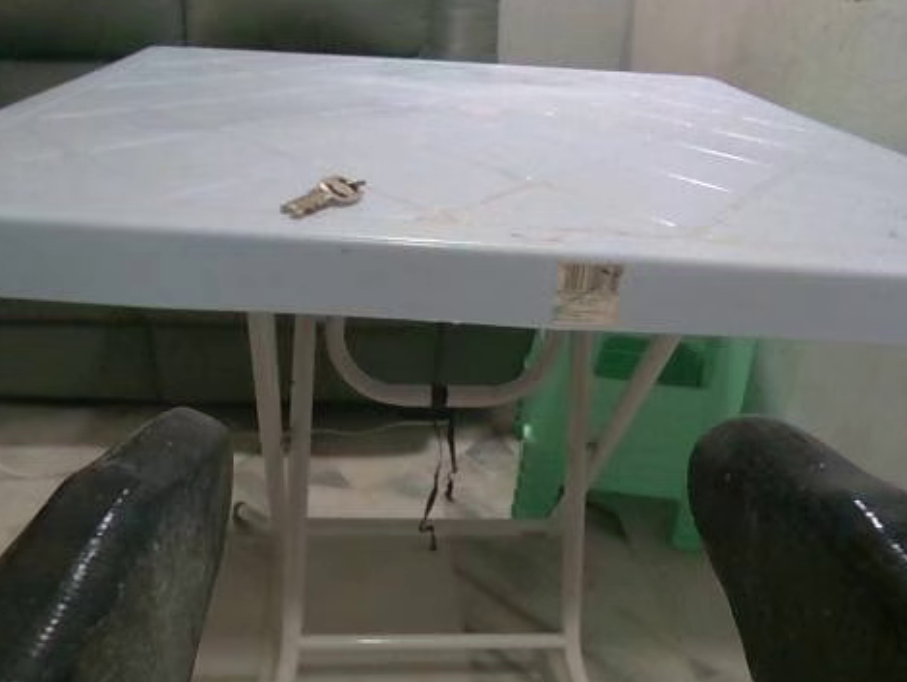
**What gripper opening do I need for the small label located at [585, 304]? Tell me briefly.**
Just about 3.1cm.

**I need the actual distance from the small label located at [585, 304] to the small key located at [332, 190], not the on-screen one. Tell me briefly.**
roughly 14.7cm

